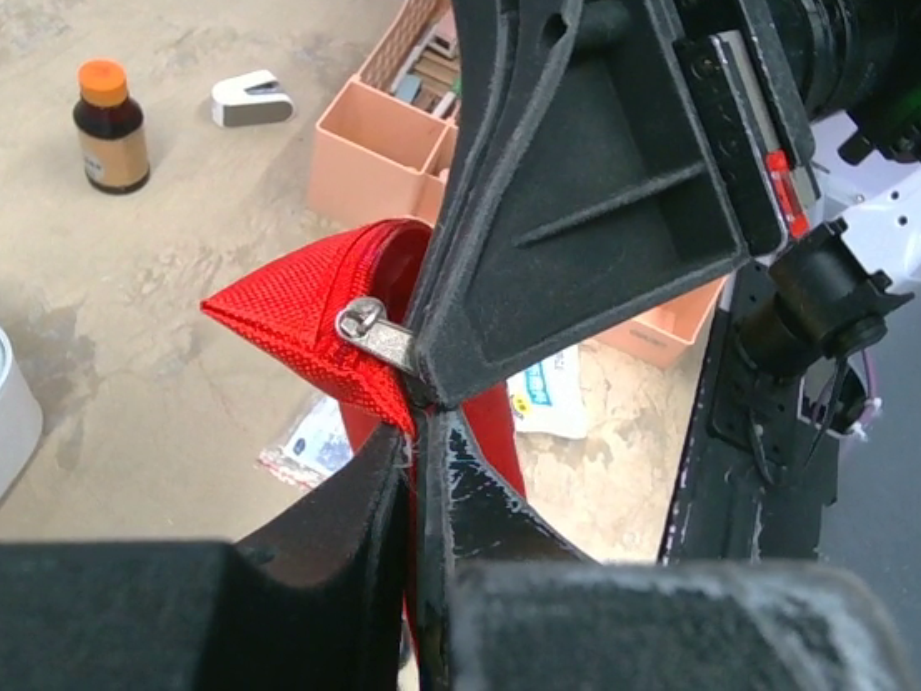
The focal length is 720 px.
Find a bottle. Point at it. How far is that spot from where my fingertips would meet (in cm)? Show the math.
Where the fingertips would meet: at (429, 419), depth ≈ 14.8 cm
Bottle: at (105, 112), depth ≈ 48.0 cm
Ahead = object depth - fingertip depth = 48.0 - 14.8 = 33.2 cm
Right of the fingertips ≈ -23.6 cm
Down from the fingertips ≈ -15.0 cm
Total distance = √(ahead² + right² + down²) = √(33.2² + (-23.6)² + (-15.0)²) = 43.4 cm
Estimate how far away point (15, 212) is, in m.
0.506
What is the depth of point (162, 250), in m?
0.521
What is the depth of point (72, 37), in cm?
61.0
